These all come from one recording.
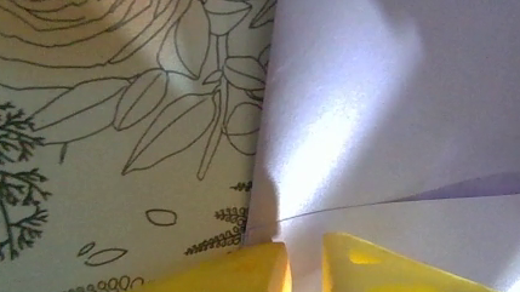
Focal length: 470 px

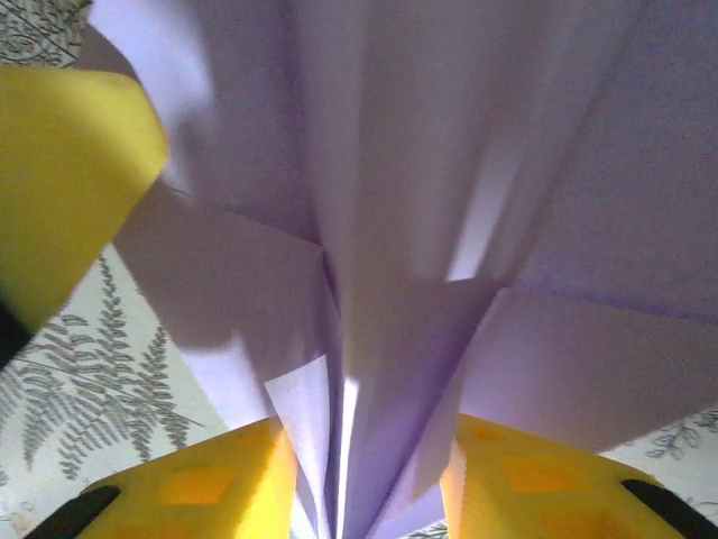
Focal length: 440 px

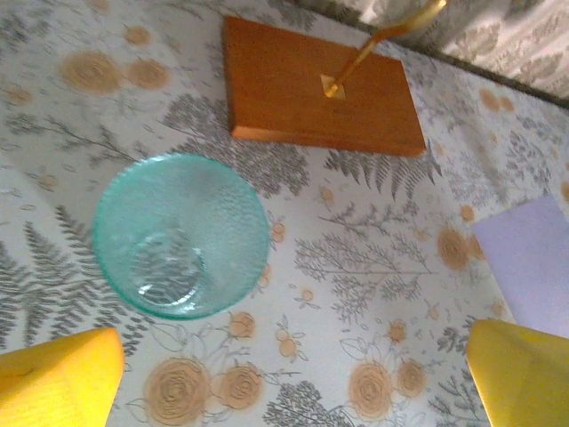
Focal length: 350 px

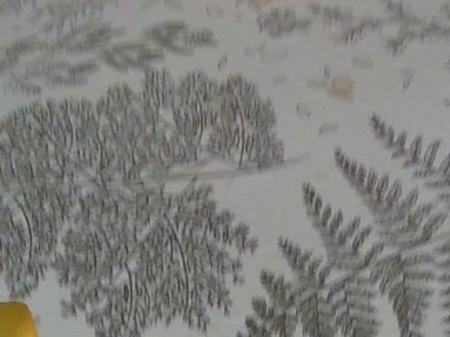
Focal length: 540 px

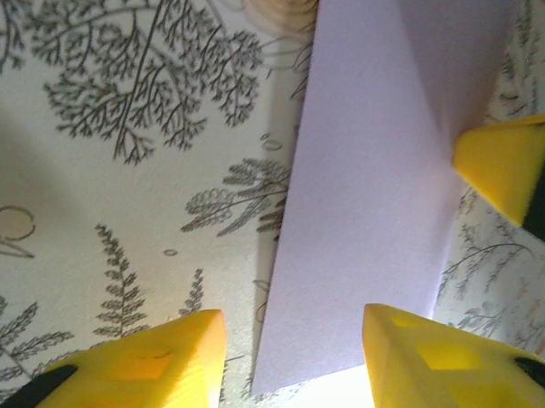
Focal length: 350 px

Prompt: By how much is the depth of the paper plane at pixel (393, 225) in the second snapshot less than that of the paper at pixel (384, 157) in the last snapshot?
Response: 2.6 cm

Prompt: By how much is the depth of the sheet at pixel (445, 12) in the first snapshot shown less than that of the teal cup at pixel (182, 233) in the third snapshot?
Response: 14.0 cm

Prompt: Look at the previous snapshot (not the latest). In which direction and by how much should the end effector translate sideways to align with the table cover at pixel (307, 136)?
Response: right: 0.3 cm

